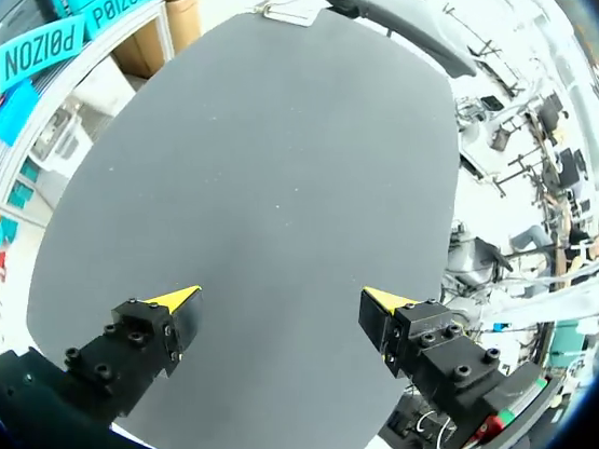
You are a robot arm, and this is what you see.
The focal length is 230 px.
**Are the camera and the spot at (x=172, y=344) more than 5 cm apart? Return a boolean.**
True

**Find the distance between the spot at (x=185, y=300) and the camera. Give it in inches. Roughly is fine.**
3 in, roughly.

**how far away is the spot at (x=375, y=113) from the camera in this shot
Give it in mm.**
408 mm, roughly.

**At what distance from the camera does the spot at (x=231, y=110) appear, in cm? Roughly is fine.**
Somewhere near 34 cm.

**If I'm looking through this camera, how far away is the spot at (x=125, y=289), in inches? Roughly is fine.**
That's 10 in.

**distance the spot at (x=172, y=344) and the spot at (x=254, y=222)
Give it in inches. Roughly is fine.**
Just about 10 in.

